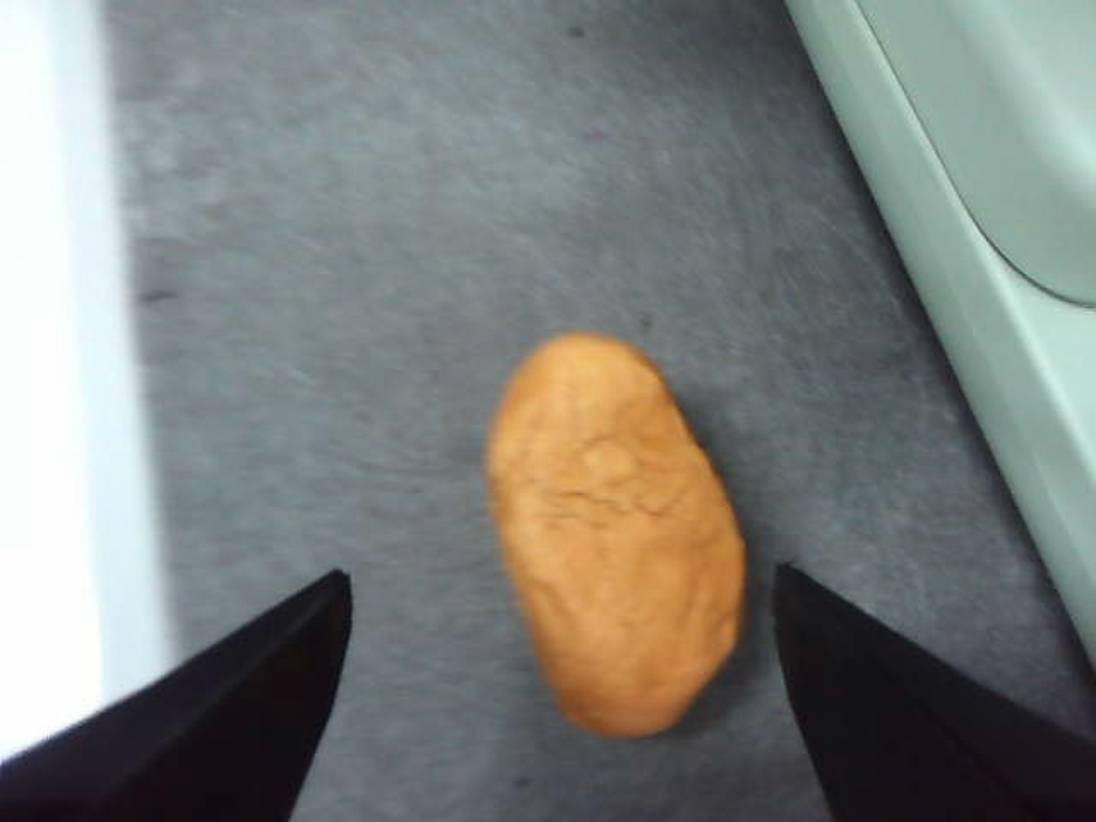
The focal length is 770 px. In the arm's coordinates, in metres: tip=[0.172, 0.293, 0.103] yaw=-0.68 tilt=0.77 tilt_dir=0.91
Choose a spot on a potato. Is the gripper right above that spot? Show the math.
Potato: at (617, 528)
Spot straight below the gripper: (567, 623)
Gap right in the image: about 0.011 m
Gap up in the image: about 0.019 m
Image right, in the arm's axes = (cos(yaw), sin(yaw)) = (cos(-0.68), sin(-0.68)) = (0.778, -0.629)
Image up, in the arm's axes = (-sin(yaw), cos(yaw)) = (0.629, 0.778)
Move = gap right * image right + gap up * image up = 0.011 * (0.778, -0.629) + 0.019 * (0.629, 0.778) = (0.021, 0.008) m
Goal = tip + move = (0.172, 0.293) + (0.021, 0.008) = (0.193, 0.301) m
Distance to move = sqrt(0.021^2 + 0.008^2) = 0.022 m
Lined up (within 0.02 m)? 0.022 >= 0.02, so no
